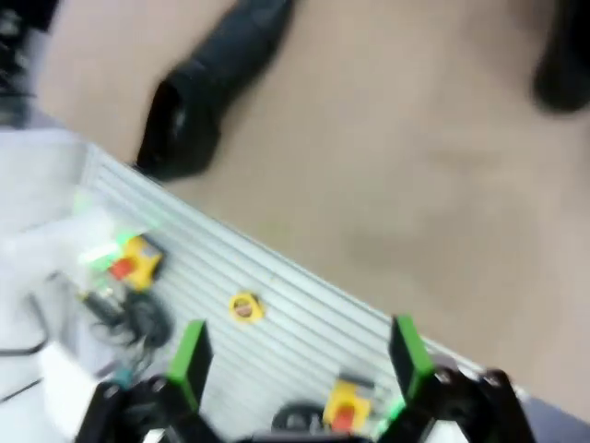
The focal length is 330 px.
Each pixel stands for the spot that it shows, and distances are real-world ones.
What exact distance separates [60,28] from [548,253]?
86.3cm

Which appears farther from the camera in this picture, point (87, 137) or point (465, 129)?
point (87, 137)

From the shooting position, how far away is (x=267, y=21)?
12.05 inches

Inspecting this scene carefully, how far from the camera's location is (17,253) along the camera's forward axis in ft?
1.480

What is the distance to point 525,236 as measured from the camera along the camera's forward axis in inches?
12.20

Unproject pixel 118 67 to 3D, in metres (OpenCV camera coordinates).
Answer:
(-0.271, -0.244, 0.421)

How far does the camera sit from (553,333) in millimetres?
316

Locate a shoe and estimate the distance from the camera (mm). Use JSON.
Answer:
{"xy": [203, 87], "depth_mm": 301}

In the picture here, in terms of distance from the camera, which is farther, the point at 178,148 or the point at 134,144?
the point at 134,144

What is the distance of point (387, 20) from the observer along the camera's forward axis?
0.998 ft

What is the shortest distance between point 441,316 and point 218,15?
46.1cm

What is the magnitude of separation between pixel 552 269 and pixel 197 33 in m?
0.525

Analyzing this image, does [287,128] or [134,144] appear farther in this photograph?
[134,144]

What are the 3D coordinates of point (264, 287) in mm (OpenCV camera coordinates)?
(-56, 107, 592)

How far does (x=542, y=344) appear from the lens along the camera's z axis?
32.3 centimetres

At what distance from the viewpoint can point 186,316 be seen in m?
0.672

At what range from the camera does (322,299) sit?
55.9 cm

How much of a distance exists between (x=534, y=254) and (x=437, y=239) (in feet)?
0.394
